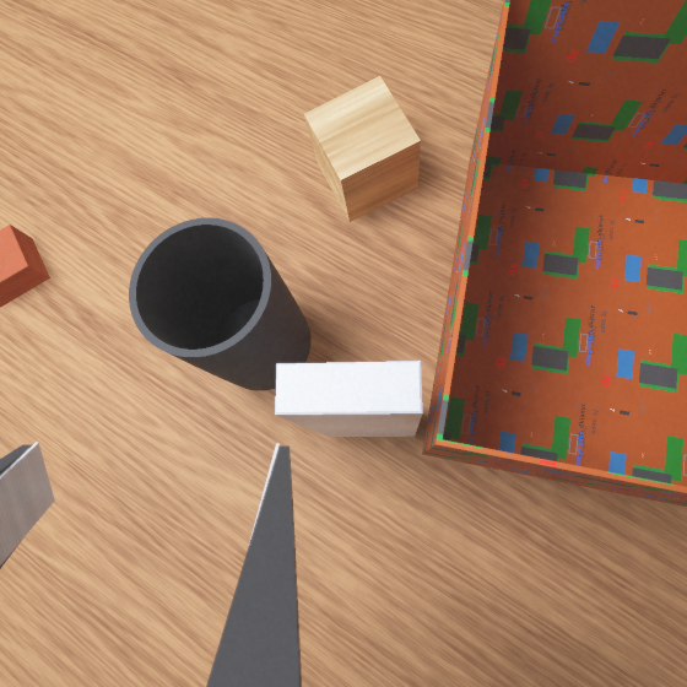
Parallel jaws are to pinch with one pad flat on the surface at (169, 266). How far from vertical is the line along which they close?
90°

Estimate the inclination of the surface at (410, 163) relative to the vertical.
0°

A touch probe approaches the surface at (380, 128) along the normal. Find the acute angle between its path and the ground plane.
90°

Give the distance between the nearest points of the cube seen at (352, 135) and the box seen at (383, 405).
11.7 cm

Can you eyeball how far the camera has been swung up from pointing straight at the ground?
15°

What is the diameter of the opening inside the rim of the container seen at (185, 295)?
5.6 cm

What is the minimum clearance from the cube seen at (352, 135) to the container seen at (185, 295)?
6.3 cm

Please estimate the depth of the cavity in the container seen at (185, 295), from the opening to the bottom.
9.8 cm

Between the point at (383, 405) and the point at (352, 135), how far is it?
17.8 cm

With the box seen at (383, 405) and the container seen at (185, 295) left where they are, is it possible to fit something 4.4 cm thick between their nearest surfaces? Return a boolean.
False

